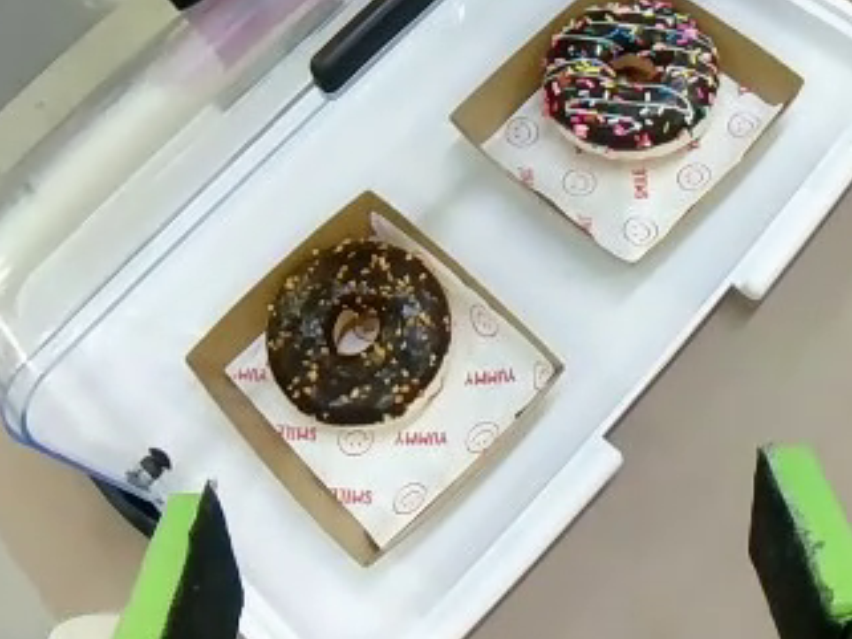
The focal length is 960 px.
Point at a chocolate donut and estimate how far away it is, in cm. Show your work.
Pixel: (349, 282)
Edges: (358, 239), (358, 425)
Span in pixels = 425 - 239 = 186 px
Physical span ~ 9.3 cm
Depth = focal length * physical span / span in pixels = 960 * 9.3 / 186 = 48.0 cm
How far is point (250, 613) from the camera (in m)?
0.411
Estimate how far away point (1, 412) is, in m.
0.311
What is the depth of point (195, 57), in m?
0.357
